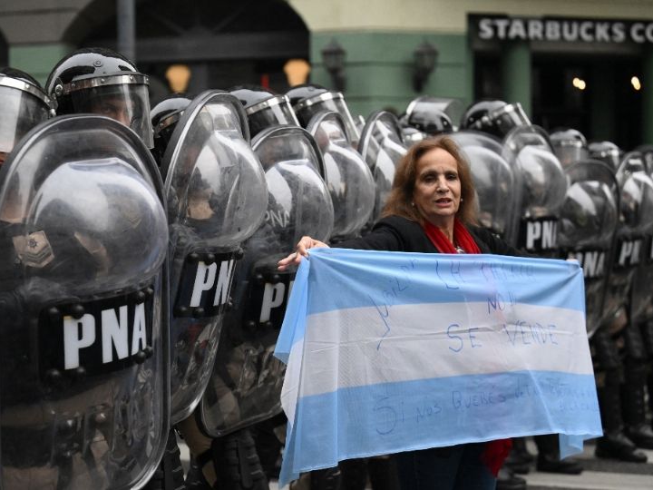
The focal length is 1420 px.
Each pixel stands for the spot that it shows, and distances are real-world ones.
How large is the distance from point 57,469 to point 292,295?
897 mm

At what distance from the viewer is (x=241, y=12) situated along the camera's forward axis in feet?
60.1

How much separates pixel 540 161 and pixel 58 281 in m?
3.89

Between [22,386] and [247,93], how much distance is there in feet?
7.08

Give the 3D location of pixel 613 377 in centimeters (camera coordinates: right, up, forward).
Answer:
(151, -69, 753)

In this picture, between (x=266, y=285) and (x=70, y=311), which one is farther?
(x=266, y=285)

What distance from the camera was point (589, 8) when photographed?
59.9 feet

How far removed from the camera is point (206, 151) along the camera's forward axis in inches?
166

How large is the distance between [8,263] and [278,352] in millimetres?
967

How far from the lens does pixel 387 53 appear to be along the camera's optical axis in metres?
17.1

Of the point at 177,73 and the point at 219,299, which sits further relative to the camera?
the point at 177,73

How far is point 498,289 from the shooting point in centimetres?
429

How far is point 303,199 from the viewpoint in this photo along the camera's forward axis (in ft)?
15.7

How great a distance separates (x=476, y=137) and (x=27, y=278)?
12.1 ft

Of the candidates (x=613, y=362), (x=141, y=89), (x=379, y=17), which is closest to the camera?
(x=141, y=89)

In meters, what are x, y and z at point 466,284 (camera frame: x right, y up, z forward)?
(0.41, -0.12, 4.21)

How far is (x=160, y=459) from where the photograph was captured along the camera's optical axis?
377 cm

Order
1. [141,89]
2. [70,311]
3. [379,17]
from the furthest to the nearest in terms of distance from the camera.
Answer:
[379,17]
[141,89]
[70,311]

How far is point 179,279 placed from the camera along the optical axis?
4142 mm

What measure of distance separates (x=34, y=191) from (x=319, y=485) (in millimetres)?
2205

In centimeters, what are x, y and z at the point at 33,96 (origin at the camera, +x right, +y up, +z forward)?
(-78, 40, 379)

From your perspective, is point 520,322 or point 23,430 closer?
point 23,430

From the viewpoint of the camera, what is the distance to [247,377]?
4.72 m
